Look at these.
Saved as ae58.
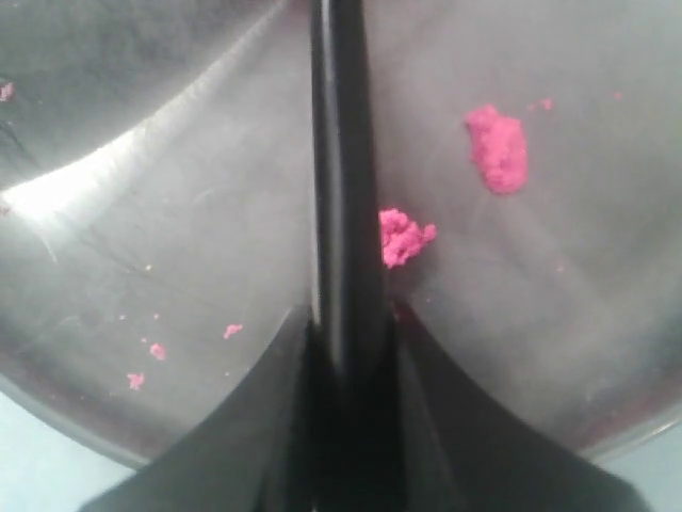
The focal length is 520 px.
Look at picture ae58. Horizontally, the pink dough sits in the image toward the right.
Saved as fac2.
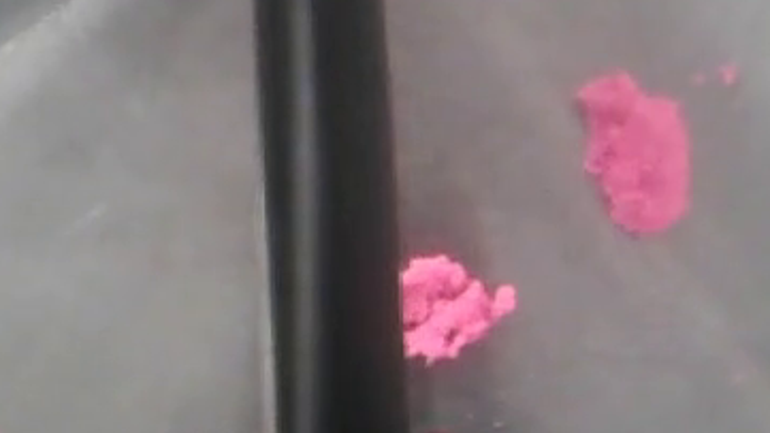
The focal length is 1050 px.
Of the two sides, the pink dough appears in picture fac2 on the right.
